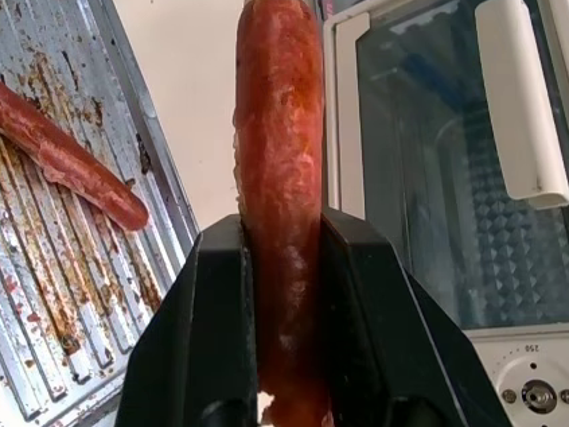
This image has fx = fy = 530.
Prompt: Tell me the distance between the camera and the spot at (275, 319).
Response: Roughly 8.1 cm

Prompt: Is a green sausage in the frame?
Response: No

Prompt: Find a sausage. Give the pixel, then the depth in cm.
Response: (276, 127), 8.6 cm

